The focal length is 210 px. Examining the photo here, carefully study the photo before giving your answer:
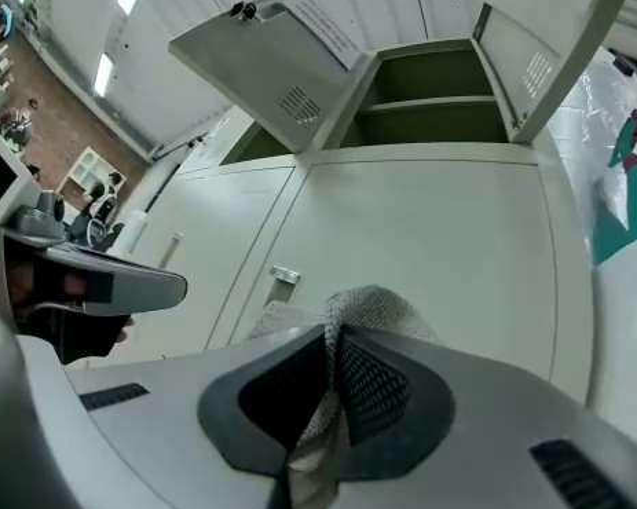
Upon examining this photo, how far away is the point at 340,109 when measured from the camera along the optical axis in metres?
0.304

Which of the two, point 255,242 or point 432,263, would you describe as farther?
point 255,242

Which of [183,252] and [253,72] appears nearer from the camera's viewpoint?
[253,72]

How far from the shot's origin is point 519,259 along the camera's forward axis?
0.373ft

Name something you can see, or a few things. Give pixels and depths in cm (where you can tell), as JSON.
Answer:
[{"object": "locker doors", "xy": [438, 230], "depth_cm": 15.4}, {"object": "cloth", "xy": [365, 308]}]

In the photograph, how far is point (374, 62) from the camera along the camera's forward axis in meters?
0.367

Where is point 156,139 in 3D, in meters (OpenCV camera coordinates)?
(-3.698, -2.388, 3.598)

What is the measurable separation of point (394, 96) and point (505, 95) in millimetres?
397

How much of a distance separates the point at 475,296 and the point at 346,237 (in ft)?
0.389

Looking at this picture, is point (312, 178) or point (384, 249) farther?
point (312, 178)

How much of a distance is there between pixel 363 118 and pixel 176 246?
458 millimetres

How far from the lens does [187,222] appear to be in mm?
373

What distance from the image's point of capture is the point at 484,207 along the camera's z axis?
0.139 m

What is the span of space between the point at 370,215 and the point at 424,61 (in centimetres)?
51.7

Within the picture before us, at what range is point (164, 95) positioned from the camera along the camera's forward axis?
7.223ft

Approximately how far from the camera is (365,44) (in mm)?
1033

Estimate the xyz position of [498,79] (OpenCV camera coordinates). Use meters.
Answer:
(0.270, -0.255, 0.177)

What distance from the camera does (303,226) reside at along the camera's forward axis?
226 millimetres
